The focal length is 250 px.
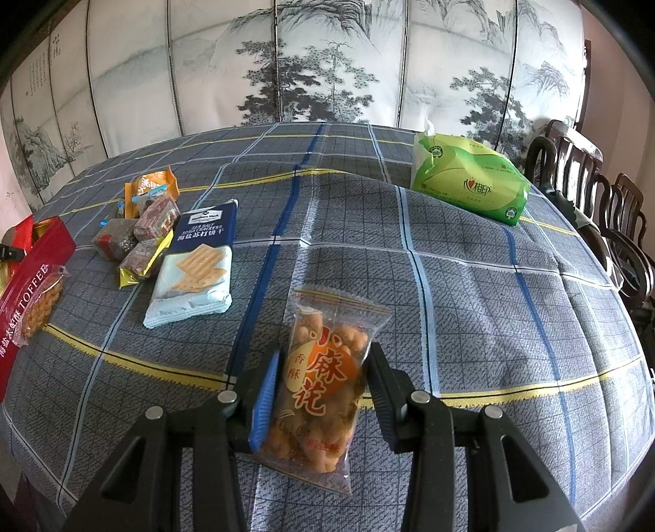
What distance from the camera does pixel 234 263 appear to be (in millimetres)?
172

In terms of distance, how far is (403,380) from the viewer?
87 mm

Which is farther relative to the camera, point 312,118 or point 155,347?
point 312,118

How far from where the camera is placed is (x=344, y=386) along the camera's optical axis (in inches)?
3.86

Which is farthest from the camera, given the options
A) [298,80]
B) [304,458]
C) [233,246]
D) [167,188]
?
[298,80]

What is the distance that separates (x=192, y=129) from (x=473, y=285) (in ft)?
4.047

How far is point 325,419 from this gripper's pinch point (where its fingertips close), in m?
0.044

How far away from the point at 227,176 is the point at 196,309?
0.210 meters

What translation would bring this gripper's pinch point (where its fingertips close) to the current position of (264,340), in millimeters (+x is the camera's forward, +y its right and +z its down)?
(2, -33, -6)

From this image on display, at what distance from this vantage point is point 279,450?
3.28 inches

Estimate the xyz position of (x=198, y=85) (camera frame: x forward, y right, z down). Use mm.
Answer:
(717, -524, -833)

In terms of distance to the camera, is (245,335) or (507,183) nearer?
(245,335)

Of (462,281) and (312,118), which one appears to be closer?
(462,281)

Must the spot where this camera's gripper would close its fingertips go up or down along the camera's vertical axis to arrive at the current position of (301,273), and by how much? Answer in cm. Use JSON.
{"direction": "up", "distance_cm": 4.3}

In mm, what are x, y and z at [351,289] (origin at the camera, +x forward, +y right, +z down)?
(154, 18, 4)

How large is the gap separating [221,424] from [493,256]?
0.717 ft

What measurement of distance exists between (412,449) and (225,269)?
140 millimetres

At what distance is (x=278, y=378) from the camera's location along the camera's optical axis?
0.101 metres

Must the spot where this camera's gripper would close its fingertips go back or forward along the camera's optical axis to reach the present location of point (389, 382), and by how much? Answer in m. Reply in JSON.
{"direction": "back", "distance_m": 0.044}

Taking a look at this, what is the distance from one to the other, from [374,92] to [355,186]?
2.883 feet

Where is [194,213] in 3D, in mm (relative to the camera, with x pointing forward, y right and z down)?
(197, -113, -61)

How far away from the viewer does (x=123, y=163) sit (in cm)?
42.2

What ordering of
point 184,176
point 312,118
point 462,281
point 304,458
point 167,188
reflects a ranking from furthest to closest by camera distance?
point 312,118 → point 184,176 → point 167,188 → point 462,281 → point 304,458

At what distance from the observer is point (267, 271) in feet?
0.542

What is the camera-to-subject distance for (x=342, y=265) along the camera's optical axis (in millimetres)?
169

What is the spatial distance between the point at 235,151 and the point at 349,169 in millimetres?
202

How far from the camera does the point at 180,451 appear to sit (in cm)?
6.1
